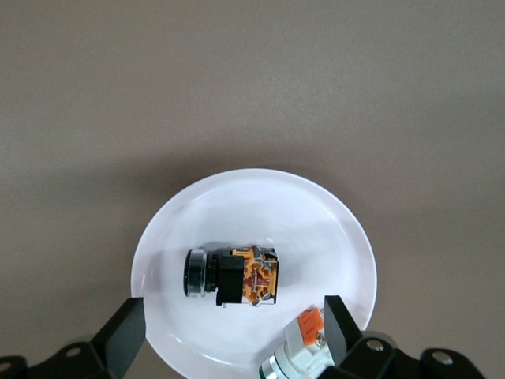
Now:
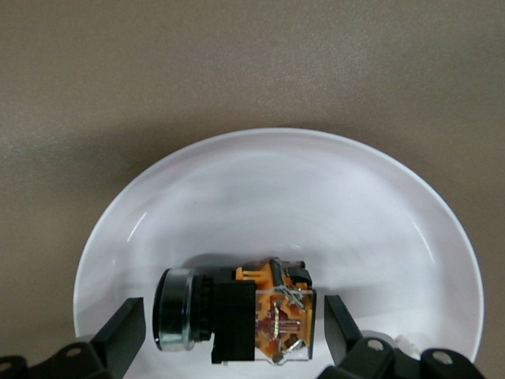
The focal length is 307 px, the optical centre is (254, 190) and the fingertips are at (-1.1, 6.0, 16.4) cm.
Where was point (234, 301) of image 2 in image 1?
[231, 267]
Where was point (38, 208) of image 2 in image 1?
[106, 209]
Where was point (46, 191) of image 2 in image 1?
[112, 198]
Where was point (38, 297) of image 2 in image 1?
[104, 267]
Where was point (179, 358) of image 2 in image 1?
[197, 301]
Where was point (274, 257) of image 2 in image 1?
[256, 244]
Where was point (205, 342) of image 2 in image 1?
[212, 292]
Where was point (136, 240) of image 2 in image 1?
[172, 230]
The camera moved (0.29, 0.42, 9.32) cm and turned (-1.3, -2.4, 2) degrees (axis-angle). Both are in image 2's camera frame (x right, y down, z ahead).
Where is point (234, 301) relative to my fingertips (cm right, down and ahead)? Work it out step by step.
Match in image 1: (231, 267)
Lens distortion: small
Corrected for the turn = (231, 267) rotated by (1.3, 2.4, -2) degrees = (247, 260)
Disparity in y = 260 − 301 = -41 px
Pixels from centre = 260 − 190 = 70 px
Depth = (focal length × move down − pixels from centre × move ahead) ÷ disparity = (307 × 0.42 − 70 × 9.32) ÷ (-41) = (128.94 − 652.4) ÷ (-41) = -523.46 ÷ (-41) = 12.8 cm
Right of the camera = (x − centre x) × depth ÷ focal length = (234 − 254) × 12.8 ÷ 307 = -0.8 cm
Down from the camera = (y − centre y) × depth ÷ focal length = (301 − 190) × 12.8 ÷ 307 = 4.6 cm
From the fingertips = (right, down, depth) − fingertips = (-0.8, 4.6, 12.8) − (-1.1, 6.0, 16.4) = (0.3, -1.4, -3.6) cm
Would closing now pinch that exact spot? maybe
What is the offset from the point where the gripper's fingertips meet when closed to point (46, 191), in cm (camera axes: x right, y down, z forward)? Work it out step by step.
Match in image 1: (112, 198)
Lens distortion: small
Corrected for the turn = (112, 198) rotated by (1.3, 2.4, -2) degrees = (128, 196)
Disparity in x = 128 − 46 = 82 px
Pixels from centre = 128 − 254 = -126 px
Depth = (focal length × move right − pixels from centre × move ahead) ÷ disparity = (307 × 0.29 − (-126) × 9.32) ÷ 82 = (89.03 − (-1174.32)) ÷ 82 = 1263.35 ÷ 82 = 15.4 cm
Right of the camera ≈ -10.6 cm
Down from the camera ≈ 0.0 cm
From the fingertips = (right, down, depth) − fingertips = (-10.6, 0.0, 15.4) − (-1.1, 6.0, 16.4) = (-9.5, -6.0, -1.0) cm
Would closing now pinch that exact spot? no
